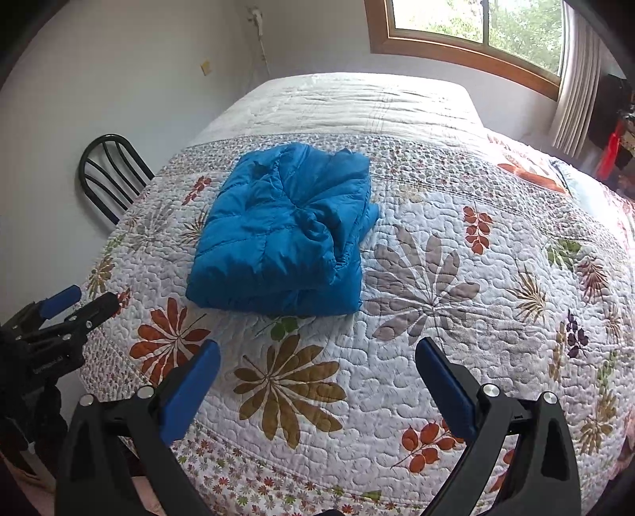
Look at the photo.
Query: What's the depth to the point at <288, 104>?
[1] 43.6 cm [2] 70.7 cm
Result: [2]
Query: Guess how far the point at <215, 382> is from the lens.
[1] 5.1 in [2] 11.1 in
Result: [2]
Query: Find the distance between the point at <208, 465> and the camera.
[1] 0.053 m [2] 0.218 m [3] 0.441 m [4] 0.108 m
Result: [2]
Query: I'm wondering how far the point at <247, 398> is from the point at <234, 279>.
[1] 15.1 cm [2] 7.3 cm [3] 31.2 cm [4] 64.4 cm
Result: [1]
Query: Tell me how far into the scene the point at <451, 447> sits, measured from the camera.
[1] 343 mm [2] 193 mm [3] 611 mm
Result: [2]
